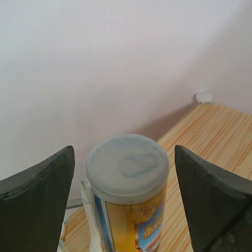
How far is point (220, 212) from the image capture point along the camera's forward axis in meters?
0.077

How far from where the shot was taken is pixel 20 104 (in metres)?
0.406

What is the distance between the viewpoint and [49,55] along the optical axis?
357mm

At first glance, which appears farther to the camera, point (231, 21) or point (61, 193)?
point (231, 21)

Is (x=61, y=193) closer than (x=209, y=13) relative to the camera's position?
Yes

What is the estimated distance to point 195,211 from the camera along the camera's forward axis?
4.19 inches

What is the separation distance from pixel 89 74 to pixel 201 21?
0.234 metres

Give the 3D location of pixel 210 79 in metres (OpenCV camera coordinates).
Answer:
(0.191, -0.105, 0.460)

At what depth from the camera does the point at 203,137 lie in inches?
14.76

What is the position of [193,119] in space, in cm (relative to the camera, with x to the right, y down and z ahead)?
(13.7, -1.2, 41.6)

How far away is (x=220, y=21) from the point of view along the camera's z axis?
383 millimetres

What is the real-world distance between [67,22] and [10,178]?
311 millimetres

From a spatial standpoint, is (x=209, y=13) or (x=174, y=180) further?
(x=209, y=13)

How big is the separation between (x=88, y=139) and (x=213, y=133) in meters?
0.281

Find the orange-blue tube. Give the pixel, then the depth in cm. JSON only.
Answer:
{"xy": [131, 210], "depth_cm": 14.2}

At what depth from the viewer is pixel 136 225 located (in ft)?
0.510

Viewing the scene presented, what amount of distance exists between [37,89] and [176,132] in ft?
0.917

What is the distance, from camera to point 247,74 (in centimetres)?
47.1
